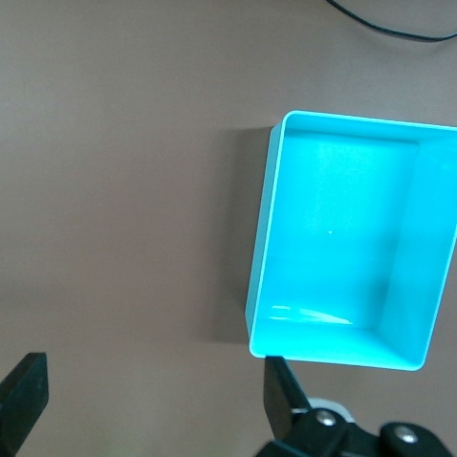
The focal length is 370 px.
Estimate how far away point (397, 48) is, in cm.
50.6
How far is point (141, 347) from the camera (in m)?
0.60
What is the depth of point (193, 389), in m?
0.61
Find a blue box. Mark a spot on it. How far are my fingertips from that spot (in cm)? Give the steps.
Where the fingertips would meet: pixel (158, 363), depth: about 16.4 cm
Blue box: pixel (364, 196), depth: about 55.1 cm
Ahead = object depth - fingertip depth = 55.1 - 16.4 = 38.7 cm
Right of the fingertips: about 28.3 cm
Down from the fingertips: about -10.9 cm
Distance = sqrt(ahead^2 + right^2 + down^2) = sqrt(38.7^2 + 28.3^2 + (-10.9)^2) = 49.2 cm
